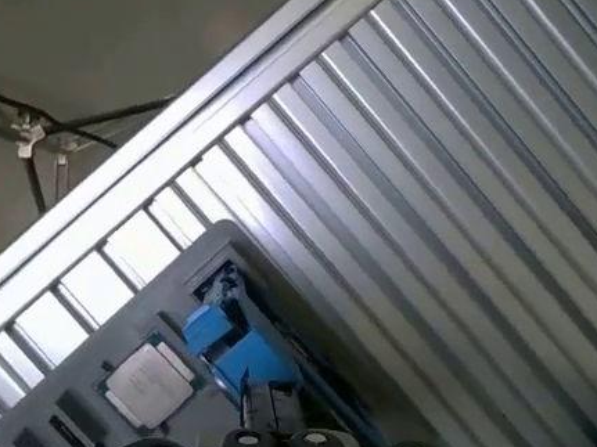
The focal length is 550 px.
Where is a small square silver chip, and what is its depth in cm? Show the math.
Pixel: (148, 384)
Endpoints: (120, 412), (180, 358)
Size in the image = √((180 − 120)² + (412 − 358)²) = 81 px
True size ≈ 4.9 cm
Distance = focal length × true size ÷ size in the image = 550 × 4.9 ÷ 81 = 33.3 cm
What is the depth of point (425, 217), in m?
0.343
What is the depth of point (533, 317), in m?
0.344
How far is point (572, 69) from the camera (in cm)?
34.0
